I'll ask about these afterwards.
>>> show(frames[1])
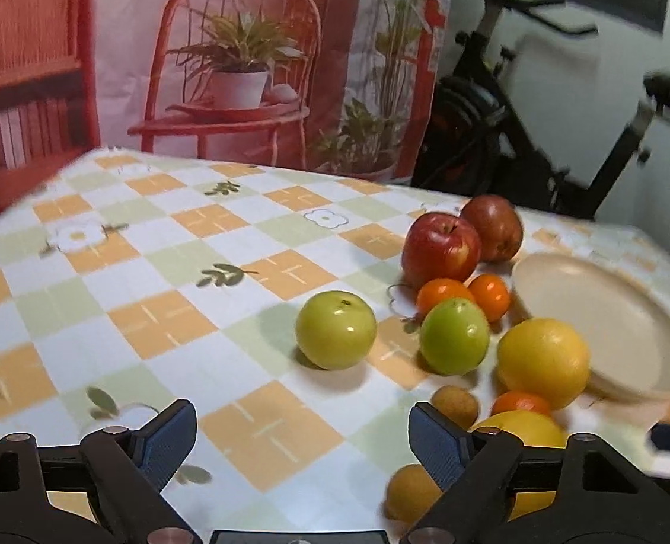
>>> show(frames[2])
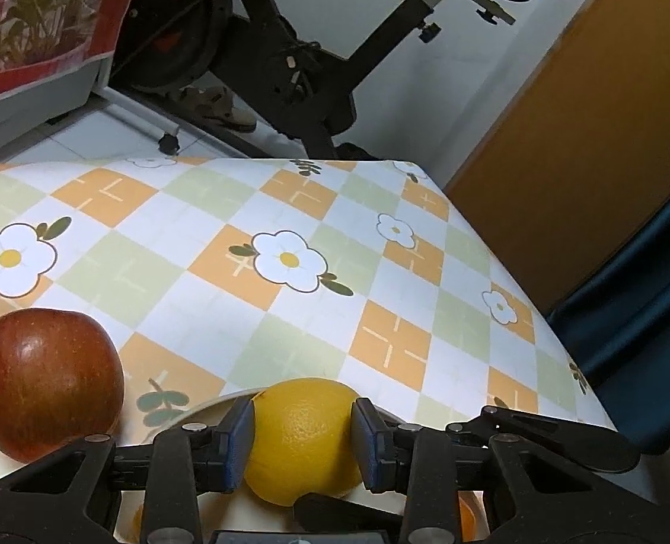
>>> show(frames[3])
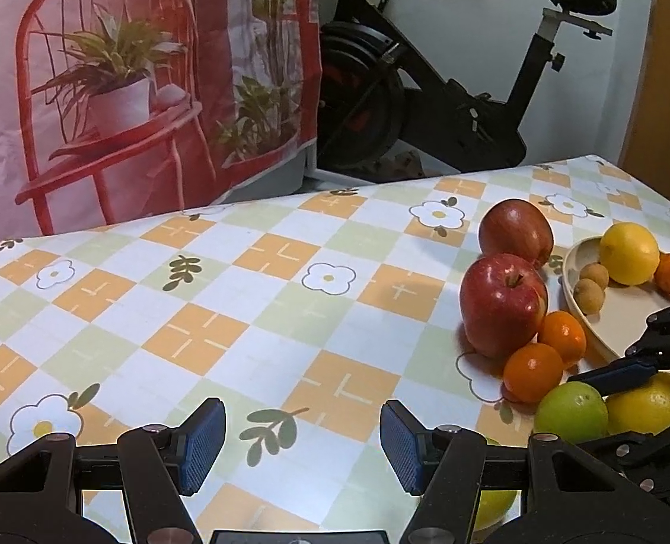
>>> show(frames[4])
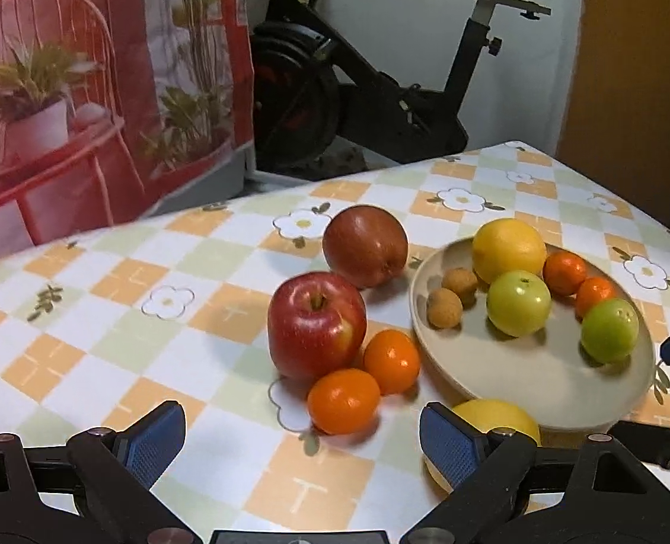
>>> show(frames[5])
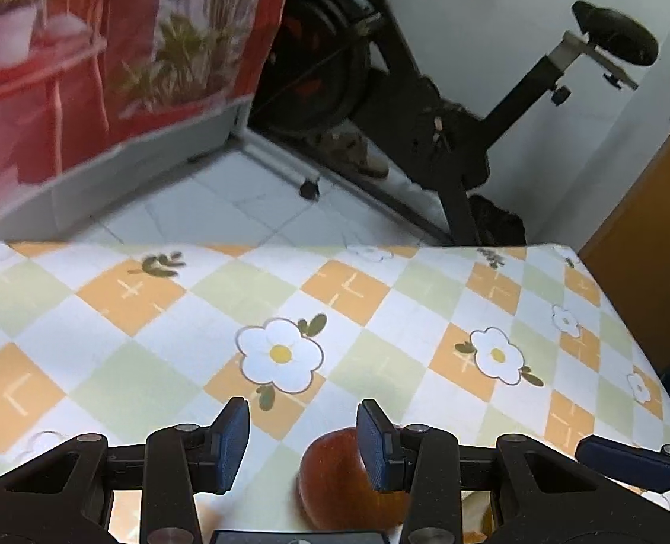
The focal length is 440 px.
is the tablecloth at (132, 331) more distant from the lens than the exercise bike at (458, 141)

nope

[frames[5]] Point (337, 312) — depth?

31.8 cm

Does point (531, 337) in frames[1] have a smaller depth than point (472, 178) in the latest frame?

yep

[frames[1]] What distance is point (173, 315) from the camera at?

28.3 cm

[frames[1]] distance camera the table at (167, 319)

27.9 cm

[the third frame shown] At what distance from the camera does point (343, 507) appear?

20.1 cm

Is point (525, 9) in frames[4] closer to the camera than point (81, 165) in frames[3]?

nope

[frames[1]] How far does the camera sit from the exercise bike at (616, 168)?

106.5 cm

